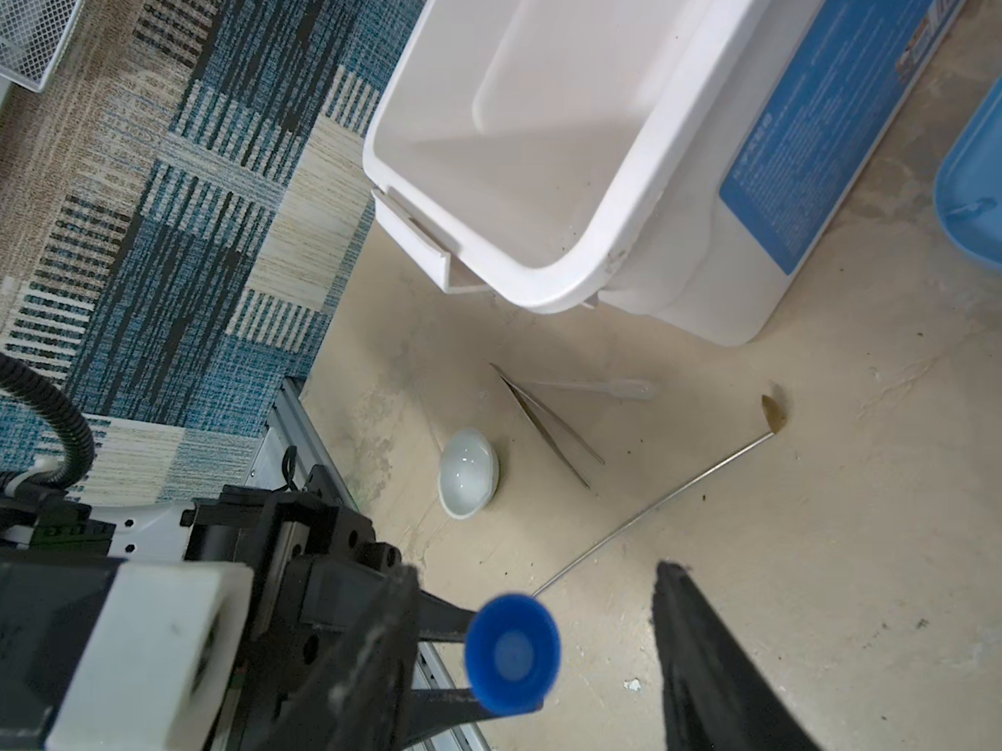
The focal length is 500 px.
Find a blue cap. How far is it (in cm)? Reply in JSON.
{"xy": [512, 635], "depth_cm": 8.8}
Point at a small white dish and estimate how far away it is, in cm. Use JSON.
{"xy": [468, 476], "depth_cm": 40.3}
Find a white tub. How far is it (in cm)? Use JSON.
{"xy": [624, 6], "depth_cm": 35.8}
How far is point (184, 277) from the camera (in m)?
0.658
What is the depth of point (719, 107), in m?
0.166
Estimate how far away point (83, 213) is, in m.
0.580
